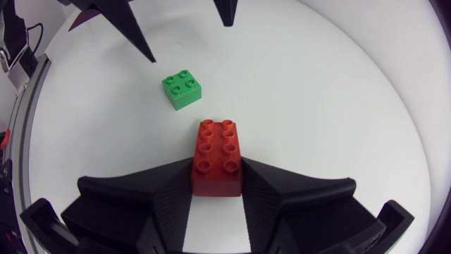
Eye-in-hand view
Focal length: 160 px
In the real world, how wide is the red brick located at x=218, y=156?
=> Somewhere near 3.2cm.
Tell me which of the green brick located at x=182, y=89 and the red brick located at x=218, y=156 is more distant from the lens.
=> The green brick is further.
